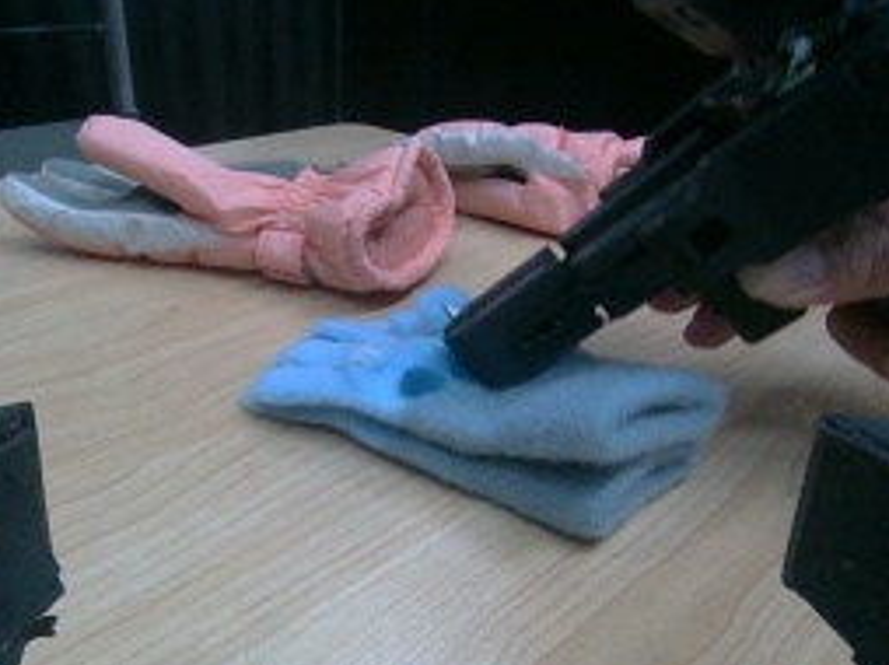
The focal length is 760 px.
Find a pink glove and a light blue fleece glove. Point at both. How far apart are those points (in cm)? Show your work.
Pink glove: at (533, 173), depth ≈ 39.0 cm
Light blue fleece glove: at (572, 446), depth ≈ 19.2 cm
Difference in the image plane ≈ 13.7 cm
Depth difference = 39.0 − 19.2 = 19.8 cm
Total distance = √(difference in the image plane² + depth difference²) = √(13.7² + 19.8²) = 24.1 cm
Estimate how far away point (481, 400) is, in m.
0.214
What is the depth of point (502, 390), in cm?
21.6
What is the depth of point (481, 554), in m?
0.193
